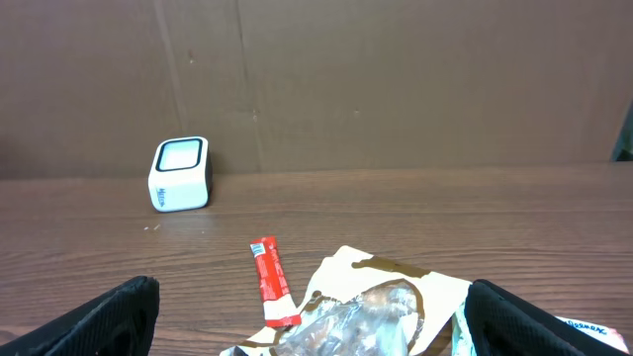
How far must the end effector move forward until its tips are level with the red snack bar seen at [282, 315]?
149 mm

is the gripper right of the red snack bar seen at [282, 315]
yep

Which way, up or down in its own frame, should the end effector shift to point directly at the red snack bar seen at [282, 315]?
down

